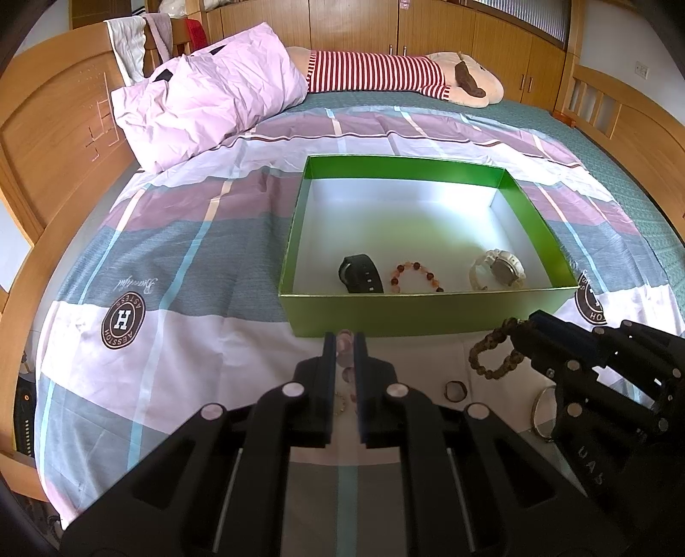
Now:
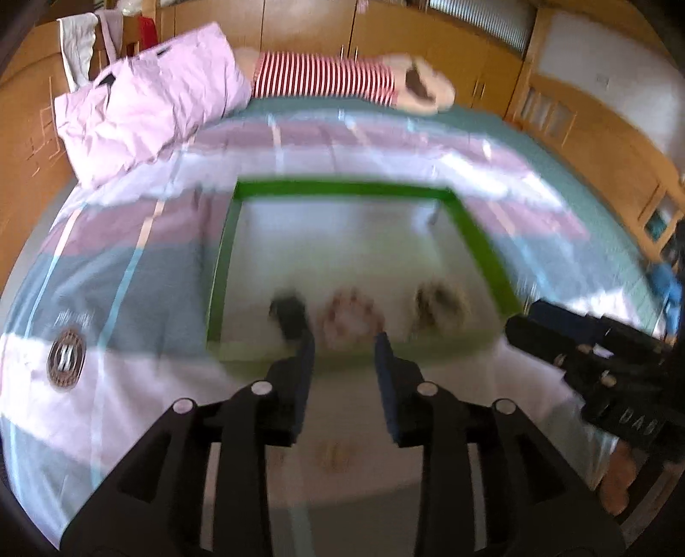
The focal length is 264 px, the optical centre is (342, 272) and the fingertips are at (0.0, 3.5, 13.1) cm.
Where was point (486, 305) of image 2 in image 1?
[542, 278]
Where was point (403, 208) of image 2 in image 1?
[461, 190]
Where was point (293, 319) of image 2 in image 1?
[363, 276]
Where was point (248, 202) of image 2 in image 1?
[317, 179]
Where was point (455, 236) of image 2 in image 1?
[511, 217]
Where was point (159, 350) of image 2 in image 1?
[225, 307]
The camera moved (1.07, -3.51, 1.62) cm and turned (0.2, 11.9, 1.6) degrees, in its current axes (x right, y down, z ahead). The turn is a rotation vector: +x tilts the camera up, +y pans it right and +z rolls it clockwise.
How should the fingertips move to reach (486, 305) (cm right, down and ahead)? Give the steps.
Same point in image 1: (542, 278)
Lens distortion: too large to triangulate
Depth ≈ 26.3 cm
Right of the camera ≈ 16.2 cm
Down from the camera ≈ 3.7 cm
From the fingertips = (right, down, depth) - fingertips = (16.2, 3.7, 26.3) - (0.0, 3.5, 13.1) = (16.2, 0.2, 13.2) cm
Between the fingers? no
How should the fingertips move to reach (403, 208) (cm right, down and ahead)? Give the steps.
Same point in image 1: (461, 190)
Lens distortion: too large to triangulate
Depth ≈ 34.0 cm
Right of the camera ≈ 8.1 cm
Down from the camera ≈ -8.6 cm
From the fingertips = (right, down, depth) - fingertips = (8.1, -8.6, 34.0) - (0.0, 3.5, 13.1) = (8.1, -12.1, 20.9) cm
Between the fingers? no
